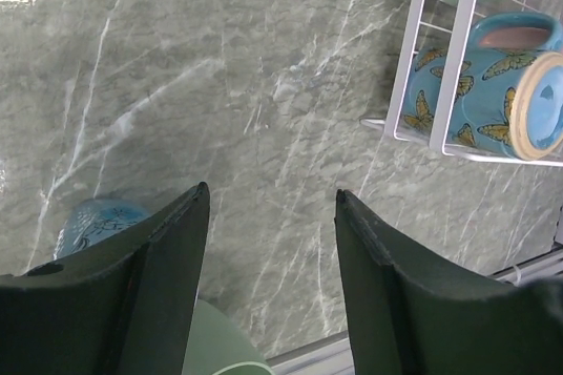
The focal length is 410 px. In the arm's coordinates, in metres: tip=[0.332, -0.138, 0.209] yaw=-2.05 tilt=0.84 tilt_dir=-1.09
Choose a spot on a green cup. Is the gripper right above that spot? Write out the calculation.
Green cup: pixel (223, 366)
Going straight down, the gripper lands at: (144, 121)
Error right in the image ≈ 0.018 m
Error up in the image ≈ -0.156 m
Image right, in the arm's axes = (cos(yaw), sin(yaw)) = (cos(-2.05), sin(-2.05)) = (-0.461, -0.887)
Image up, in the arm's axes = (-sin(yaw), cos(yaw)) = (0.887, -0.461)
Move = error right × image right + error up × image up = 0.018 × (-0.461, -0.887) + (-0.156) × (0.887, -0.461) = (-0.147, 0.056) m
Goal = tip + move = (0.332, -0.138) + (-0.147, 0.056) = (0.185, -0.082) m
Distance to move = √((-0.147)² + 0.056²) = 0.157 m
Lined up (within 0.02 m)? 0.157 ≥ 0.02, so no
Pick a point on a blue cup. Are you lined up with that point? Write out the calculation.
Blue cup: pixel (515, 100)
Going straight down, the gripper lands at: (144, 121)
Error right in the image ≈ 0.218 m
Error up in the image ≈ 0.020 m
Image right, in the arm's axes = (cos(yaw), sin(yaw)) = (cos(-2.05), sin(-2.05)) = (-0.461, -0.887)
Image up, in the arm's axes = (-sin(yaw), cos(yaw)) = (0.887, -0.461)
Move = error right × image right + error up × image up = 0.218 × (-0.461, -0.887) + 0.020 × (0.887, -0.461) = (-0.083, -0.203) m
Goal = tip + move = (0.332, -0.138) + (-0.083, -0.203) = (0.249, -0.341) m
Distance to move = √((-0.083)² + (-0.203)²) = 0.219 m
Lined up (within 0.02 m)? 0.219 ≥ 0.02, so no
